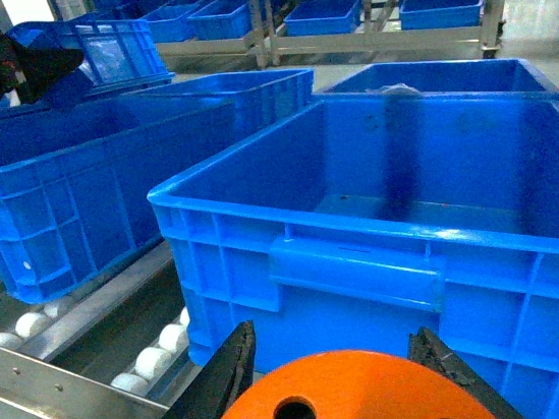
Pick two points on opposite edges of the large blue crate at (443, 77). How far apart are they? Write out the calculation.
True size ≈ 37.6 cm
Endpoints: (348, 76), (548, 79)
Size in pixels = √((548 - 348)² + (79 - 76)²) = 200 px
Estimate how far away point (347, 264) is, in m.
0.246
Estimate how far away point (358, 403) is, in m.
0.062
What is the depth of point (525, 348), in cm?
24.1
